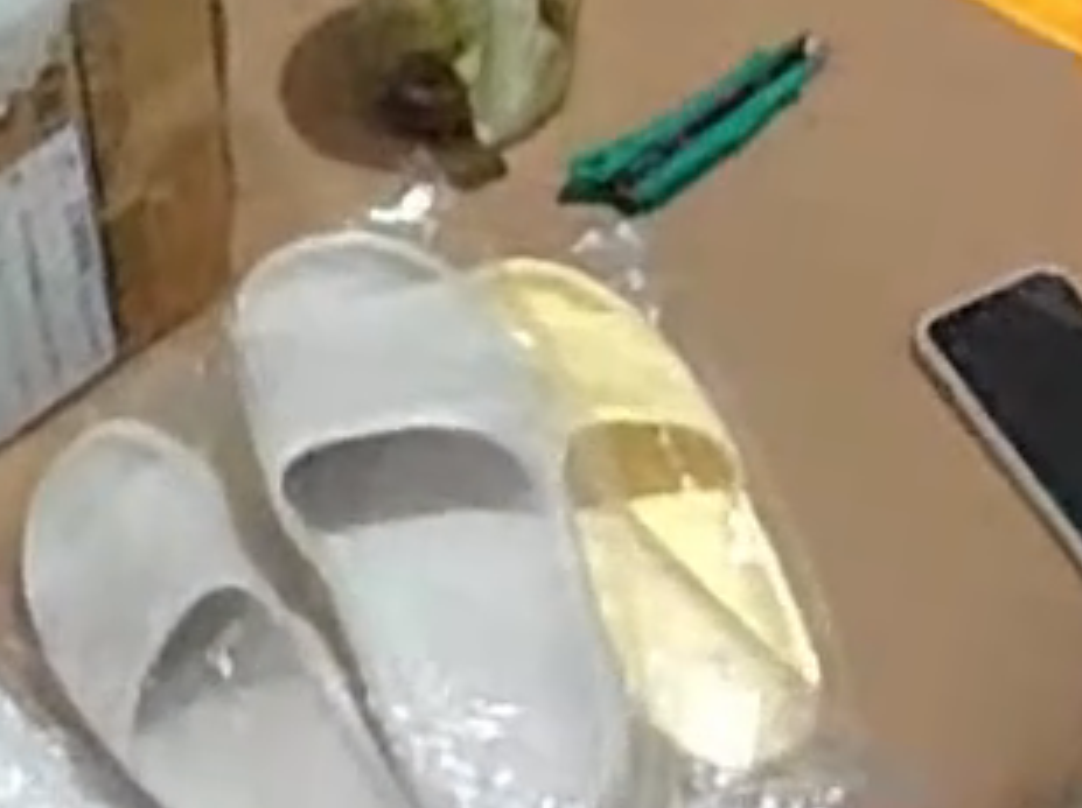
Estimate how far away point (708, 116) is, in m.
1.004
